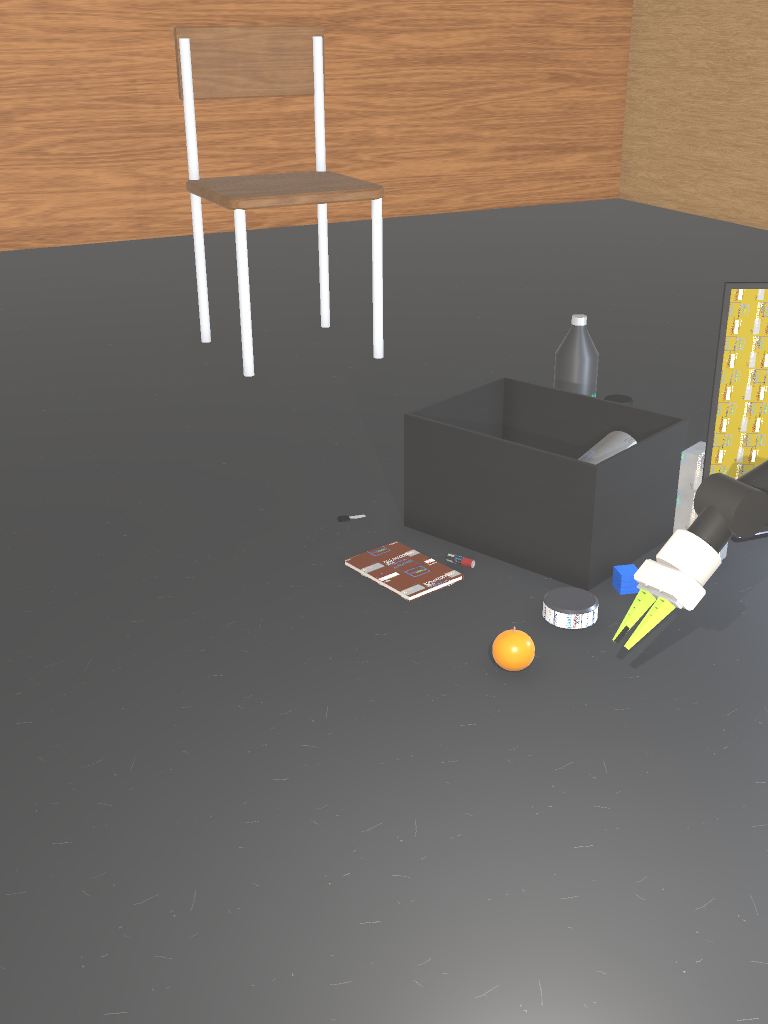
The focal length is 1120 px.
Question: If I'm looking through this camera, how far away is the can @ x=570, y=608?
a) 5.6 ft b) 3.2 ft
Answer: a

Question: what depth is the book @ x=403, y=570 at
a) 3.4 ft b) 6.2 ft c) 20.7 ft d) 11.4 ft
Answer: b

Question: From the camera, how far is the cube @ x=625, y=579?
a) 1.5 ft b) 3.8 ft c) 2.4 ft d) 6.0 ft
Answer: d

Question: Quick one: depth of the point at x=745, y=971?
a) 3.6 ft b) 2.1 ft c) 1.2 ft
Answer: a

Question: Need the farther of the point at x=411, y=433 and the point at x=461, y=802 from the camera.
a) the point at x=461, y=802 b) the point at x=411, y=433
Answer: b

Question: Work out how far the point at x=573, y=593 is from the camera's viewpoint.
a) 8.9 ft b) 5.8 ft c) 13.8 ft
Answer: b

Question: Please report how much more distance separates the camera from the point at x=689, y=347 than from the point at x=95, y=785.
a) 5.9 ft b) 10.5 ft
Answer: a

